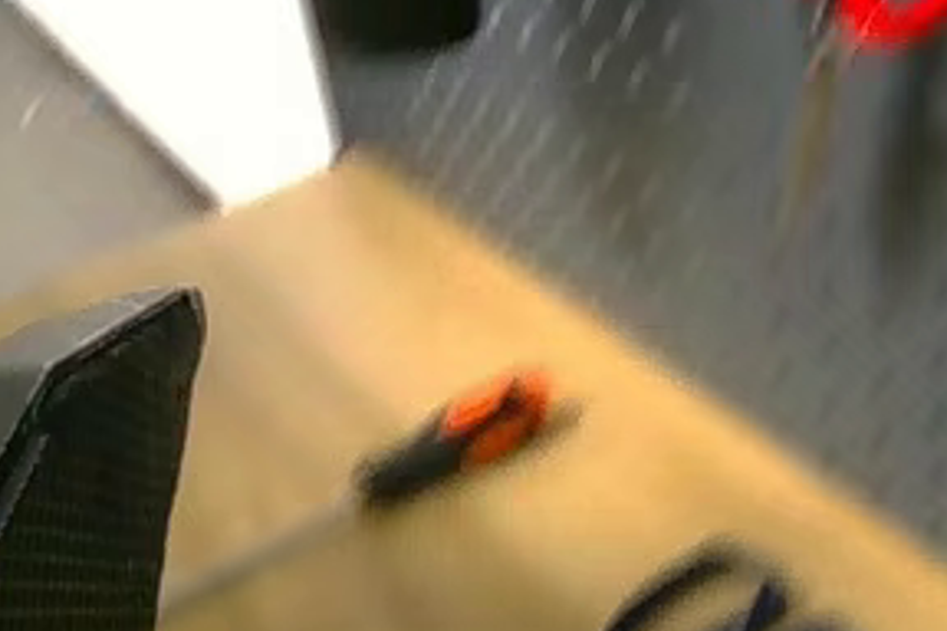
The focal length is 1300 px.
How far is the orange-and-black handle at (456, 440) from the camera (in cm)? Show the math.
True size ≈ 8.8 cm
Edges: (355, 491), (552, 392)
Apparent size = √((552 − 355)² + (491 − 392)²) = 220 px
Depth = focal length × true size ÷ apparent size = 1300 × 8.8 ÷ 220 = 52.0 cm
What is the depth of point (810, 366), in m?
0.451
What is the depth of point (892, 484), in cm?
43.6
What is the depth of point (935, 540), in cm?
42.9
